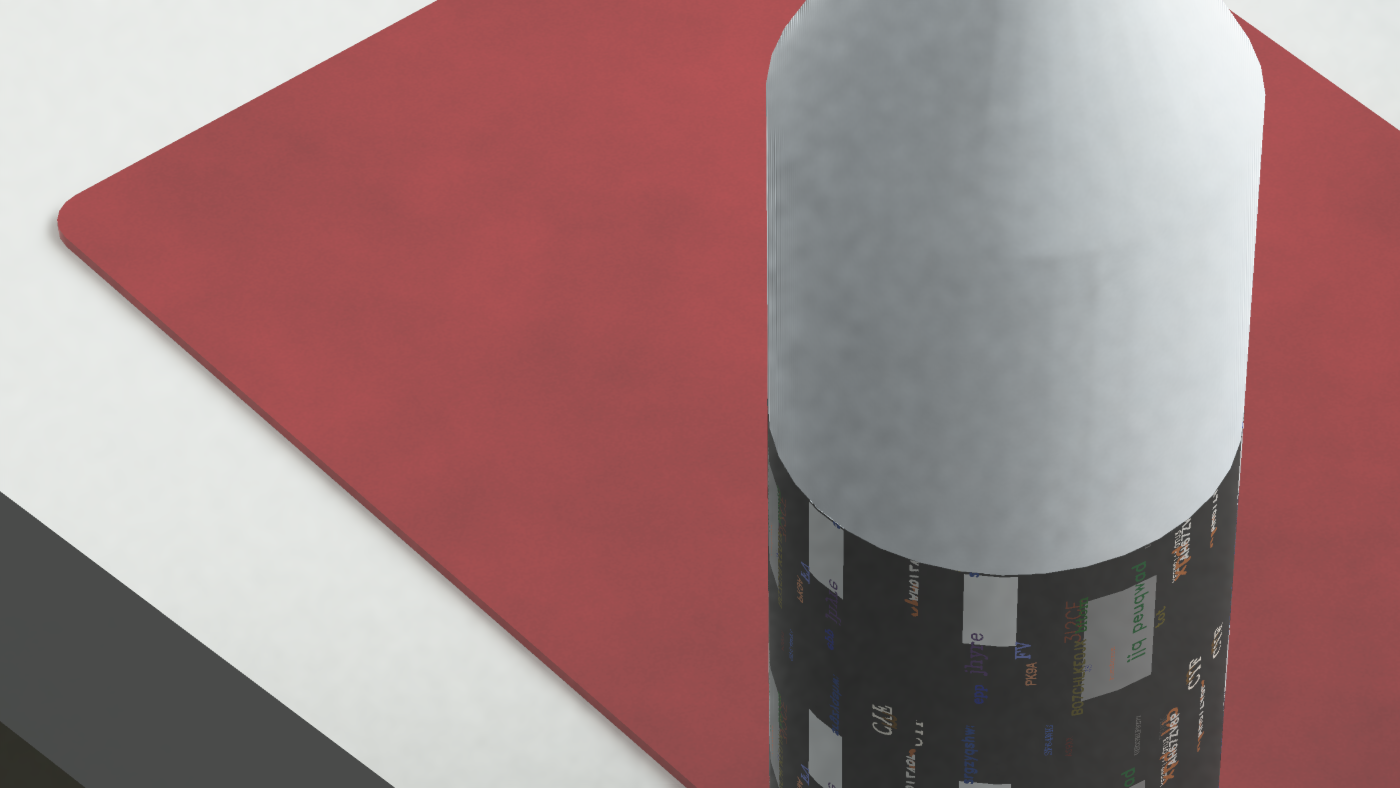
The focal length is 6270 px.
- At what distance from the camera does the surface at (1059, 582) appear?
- about 1.13 m
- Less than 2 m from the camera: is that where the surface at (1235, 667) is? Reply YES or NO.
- YES
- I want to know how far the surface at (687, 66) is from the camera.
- about 1.47 m
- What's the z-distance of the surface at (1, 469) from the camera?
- about 1.38 m
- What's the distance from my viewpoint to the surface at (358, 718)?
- about 1.32 m
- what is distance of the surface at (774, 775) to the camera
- about 1.22 m
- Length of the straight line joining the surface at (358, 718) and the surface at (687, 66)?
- about 0.22 m
